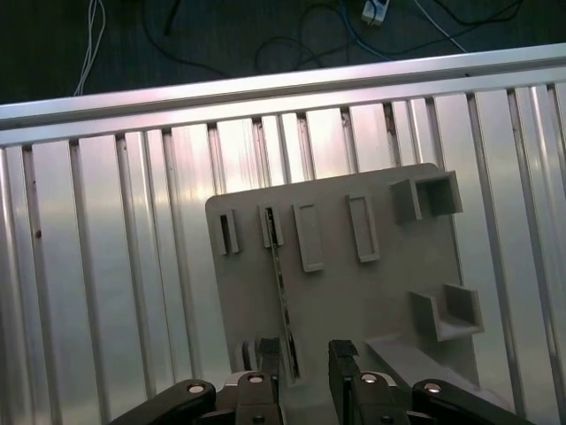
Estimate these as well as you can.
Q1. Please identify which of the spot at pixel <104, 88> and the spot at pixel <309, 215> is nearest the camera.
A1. The spot at pixel <309, 215>

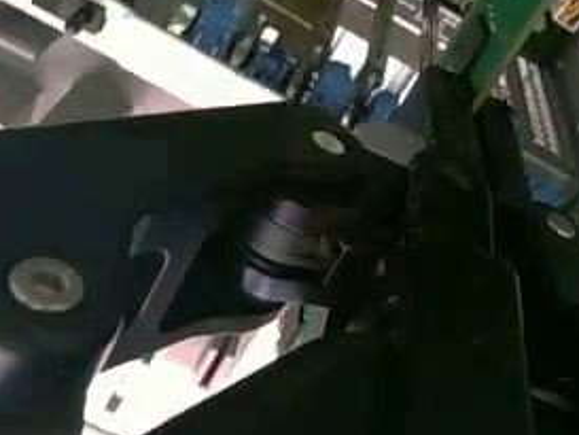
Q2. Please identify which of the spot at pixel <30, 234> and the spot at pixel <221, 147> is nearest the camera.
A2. The spot at pixel <30, 234>

